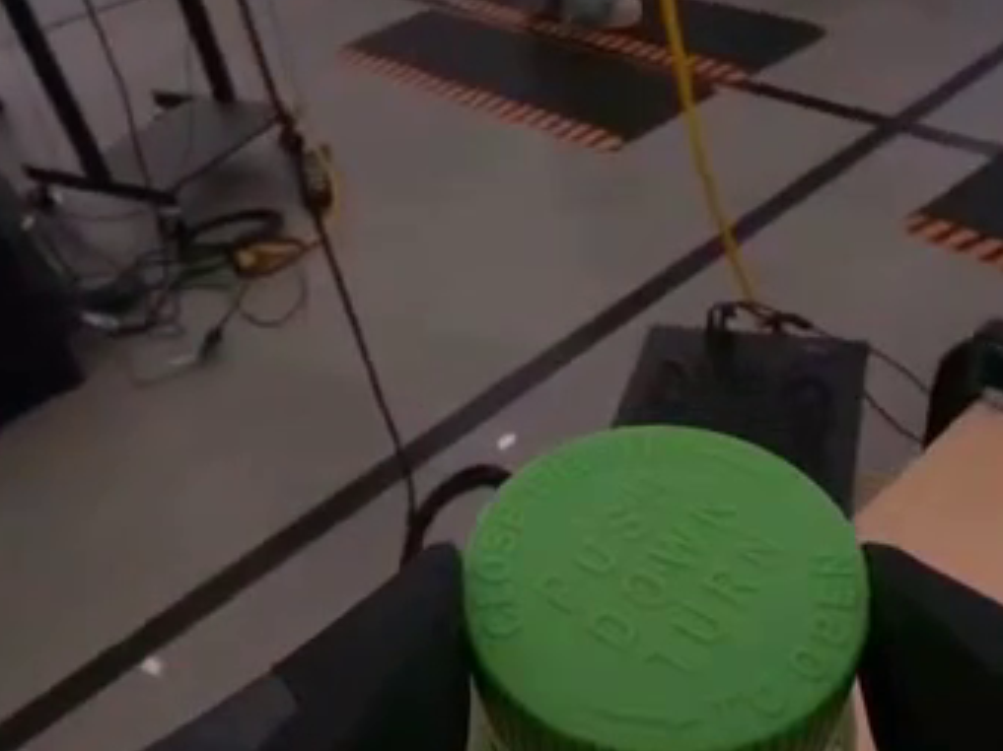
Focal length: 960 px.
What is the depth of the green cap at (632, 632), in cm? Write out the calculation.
Physical span ≈ 3.8 cm
Edge pixels: (471, 632), (865, 632)
Span in pixels = 865 − 471 = 394 px
Distance from the camera = focal length × physical span / span in pixels = 960 × 3.8 / 394 = 9.3 cm
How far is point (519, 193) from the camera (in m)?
2.49
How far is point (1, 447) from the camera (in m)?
1.99
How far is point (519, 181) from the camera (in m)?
2.53
